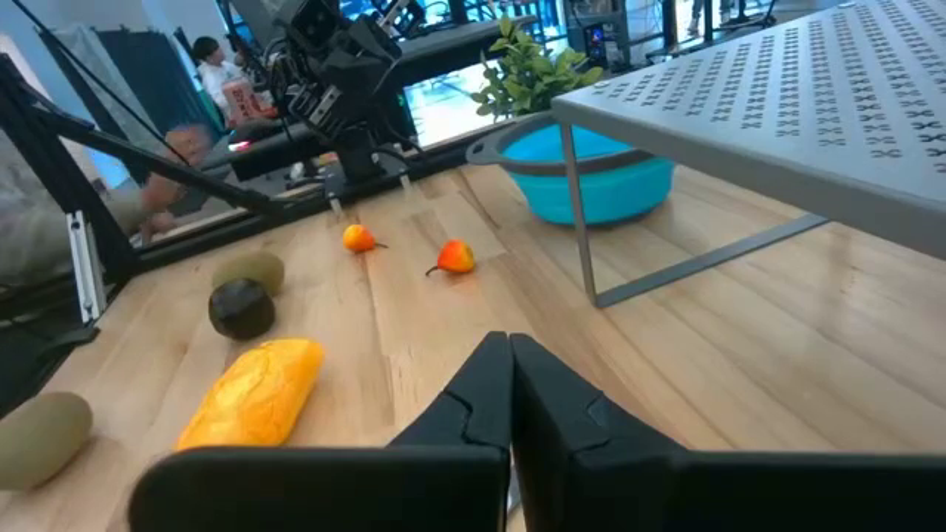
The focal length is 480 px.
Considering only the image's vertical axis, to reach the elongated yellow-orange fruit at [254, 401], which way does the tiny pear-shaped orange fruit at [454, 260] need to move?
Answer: down
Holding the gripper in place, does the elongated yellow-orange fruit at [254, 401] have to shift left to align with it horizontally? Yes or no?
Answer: no
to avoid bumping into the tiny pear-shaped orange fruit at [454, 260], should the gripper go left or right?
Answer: right
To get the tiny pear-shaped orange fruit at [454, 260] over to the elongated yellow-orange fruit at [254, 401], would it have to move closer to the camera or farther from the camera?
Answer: closer
